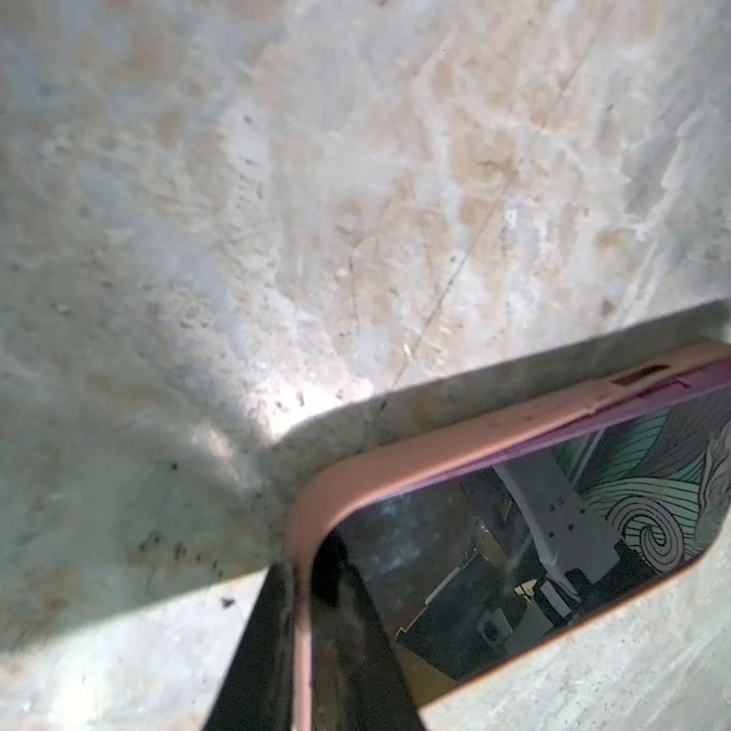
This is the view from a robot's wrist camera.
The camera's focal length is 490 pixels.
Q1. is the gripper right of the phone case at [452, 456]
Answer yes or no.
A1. no

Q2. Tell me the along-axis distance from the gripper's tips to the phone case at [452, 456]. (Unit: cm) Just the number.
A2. 1.4

